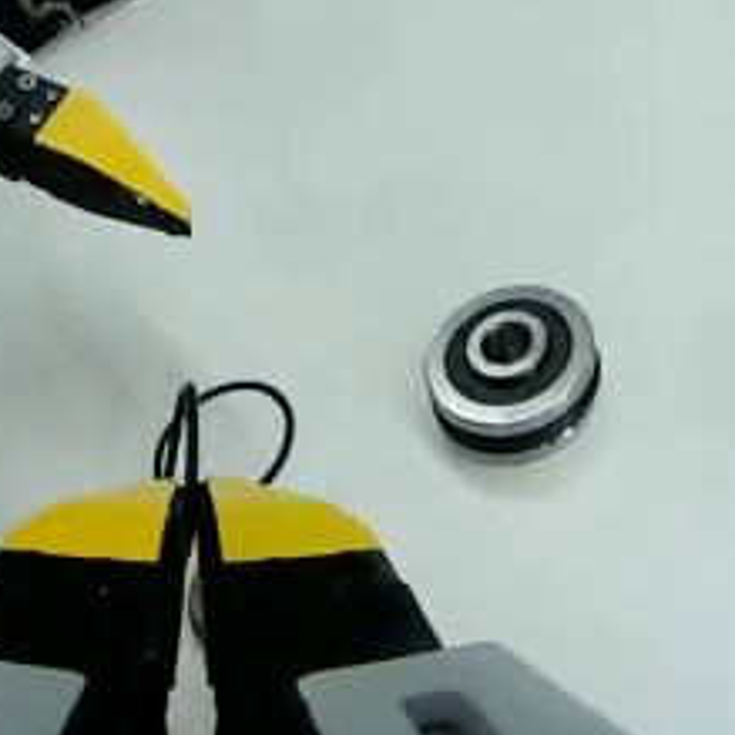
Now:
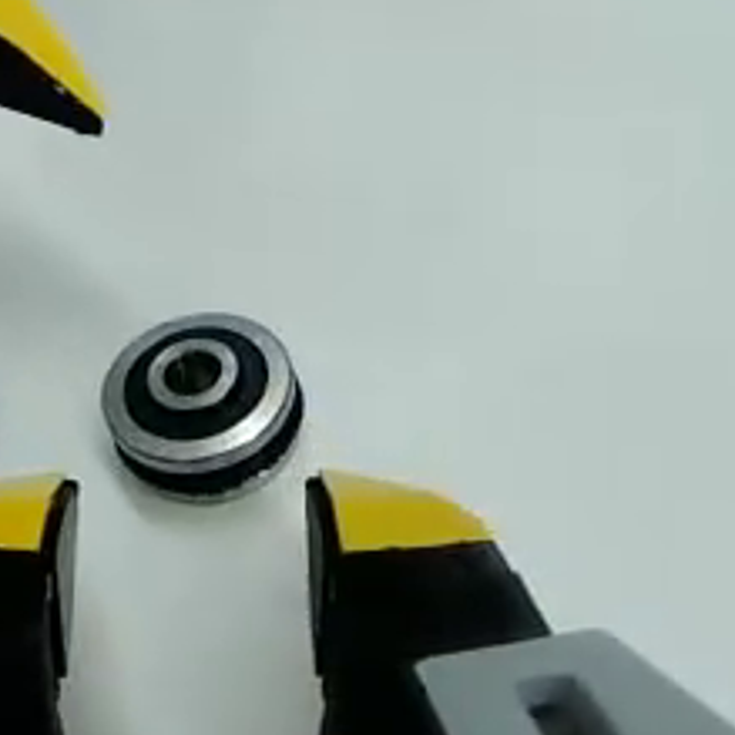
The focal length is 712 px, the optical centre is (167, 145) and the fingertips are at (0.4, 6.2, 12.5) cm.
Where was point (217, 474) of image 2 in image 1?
[533, 434]
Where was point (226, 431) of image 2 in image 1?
[538, 394]
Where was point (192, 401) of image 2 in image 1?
[508, 368]
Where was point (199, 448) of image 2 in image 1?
[515, 411]
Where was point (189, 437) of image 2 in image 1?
[506, 403]
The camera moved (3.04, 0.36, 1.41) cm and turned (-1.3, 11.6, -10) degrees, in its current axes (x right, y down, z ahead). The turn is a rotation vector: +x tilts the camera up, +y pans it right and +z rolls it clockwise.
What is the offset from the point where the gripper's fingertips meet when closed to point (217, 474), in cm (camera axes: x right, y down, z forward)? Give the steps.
Match in image 1: (533, 434)
Lens distortion: too large to triangulate
Depth by eye ≈ 13.2 cm
Right of the camera ≈ 1.0 cm
Down from the camera ≈ 6.6 cm
From the fingertips = (right, down, depth) - fingertips = (1.0, 6.6, 13.2) - (0.4, 6.2, 12.5) = (0.6, 0.4, 0.7) cm
If I closed now, would that point be between the fingertips? maybe
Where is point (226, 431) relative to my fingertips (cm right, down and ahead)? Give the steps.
Match in image 1: (538, 394)
Lens distortion: too large to triangulate
Depth by eye ≈ 13.3 cm
Right of the camera ≈ 1.2 cm
Down from the camera ≈ 5.7 cm
From the fingertips = (right, down, depth) - fingertips = (1.2, 5.7, 13.3) - (0.4, 6.2, 12.5) = (0.8, -0.5, 0.8) cm
If I closed now, would that point be between the fingertips? maybe
